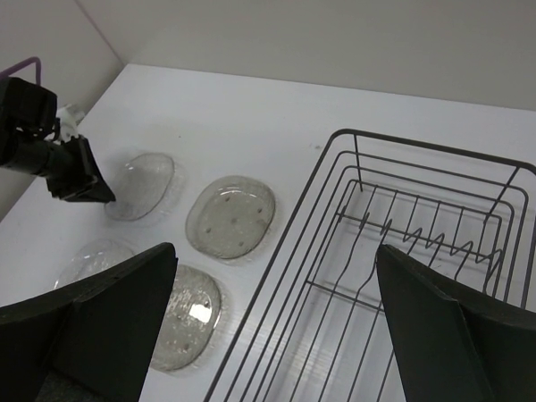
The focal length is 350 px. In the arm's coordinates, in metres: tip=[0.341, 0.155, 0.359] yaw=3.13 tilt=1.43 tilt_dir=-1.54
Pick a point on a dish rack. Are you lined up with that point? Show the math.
Dish rack: pixel (309, 356)
Spot straight below the gripper: (351, 363)
Error right in the picture: about -0.051 m
Error up in the picture: about 0.008 m
Picture right, in the arm's axes = (cos(yaw), sin(yaw)) = (cos(3.13), sin(3.13)) = (-1.000, 0.012)
Picture up, in the arm's axes = (-sin(yaw), cos(yaw)) = (-0.012, -1.000)
Move = error right * picture right + error up * picture up = -0.051 * (-1.000, 0.012) + 0.008 * (-0.012, -1.000) = (0.051, -0.009) m
Target = tip + move = (0.341, 0.155) + (0.051, -0.009) = (0.392, 0.146) m
Length of the move = sqrt(0.051^2 + (-0.009)^2) = 0.052 m
Lined up (within 0.02 m)? 0.052 >= 0.02, so no
